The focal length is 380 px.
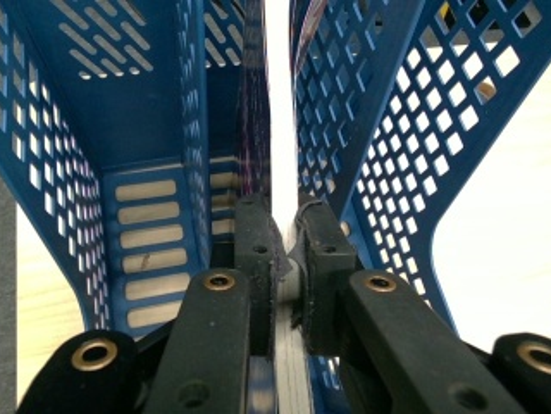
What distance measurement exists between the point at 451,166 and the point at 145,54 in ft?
0.713

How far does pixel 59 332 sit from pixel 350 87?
30.0 centimetres

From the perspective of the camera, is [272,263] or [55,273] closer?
[272,263]

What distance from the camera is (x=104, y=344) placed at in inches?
2.33

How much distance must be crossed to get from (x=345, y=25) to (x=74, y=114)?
0.660 feet

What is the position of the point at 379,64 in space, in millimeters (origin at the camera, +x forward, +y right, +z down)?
(175, 47, -65)

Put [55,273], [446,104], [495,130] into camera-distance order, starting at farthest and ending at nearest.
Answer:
[55,273]
[446,104]
[495,130]

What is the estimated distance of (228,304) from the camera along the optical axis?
0.220 ft

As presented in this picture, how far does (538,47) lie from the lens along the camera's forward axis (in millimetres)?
192

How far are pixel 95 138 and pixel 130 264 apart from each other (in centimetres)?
11.7

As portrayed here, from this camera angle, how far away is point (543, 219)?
44.1 cm

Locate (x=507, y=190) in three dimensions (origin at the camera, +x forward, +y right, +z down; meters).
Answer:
(0.447, 0.265, -0.019)

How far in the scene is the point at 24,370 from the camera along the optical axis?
0.290 metres

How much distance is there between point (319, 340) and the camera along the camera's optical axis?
0.275 ft

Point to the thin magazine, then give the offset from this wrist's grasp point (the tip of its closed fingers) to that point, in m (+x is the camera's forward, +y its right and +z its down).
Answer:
(279, 130), offset (-0.011, 0.000, -0.028)

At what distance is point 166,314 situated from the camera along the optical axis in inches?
12.89

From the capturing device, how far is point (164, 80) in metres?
0.268
